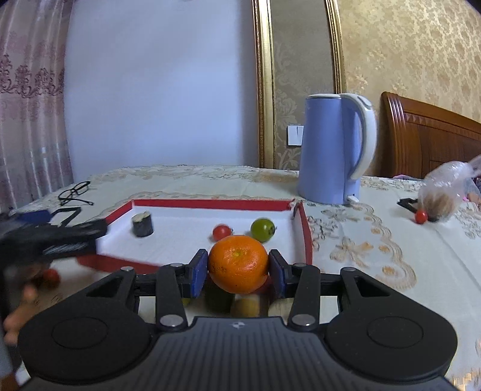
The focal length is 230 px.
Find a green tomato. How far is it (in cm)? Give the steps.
Location: (263, 228)
Edges: (254, 221), (270, 237)
Span in pixels = √((270 - 254)² + (237 - 221)²) = 23 px
True span ≈ 3.3 cm
Distance from the camera = focal length × true span / span in pixels = 230 × 3.3 / 23 = 33.0 cm
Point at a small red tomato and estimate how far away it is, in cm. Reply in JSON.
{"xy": [421, 216], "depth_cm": 32.5}
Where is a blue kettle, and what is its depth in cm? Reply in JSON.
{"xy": [336, 149], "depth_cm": 41.6}
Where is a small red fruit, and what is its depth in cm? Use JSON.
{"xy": [52, 284], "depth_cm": 20.5}
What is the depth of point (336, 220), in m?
0.377
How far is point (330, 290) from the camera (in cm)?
8.7
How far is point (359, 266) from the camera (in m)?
0.250
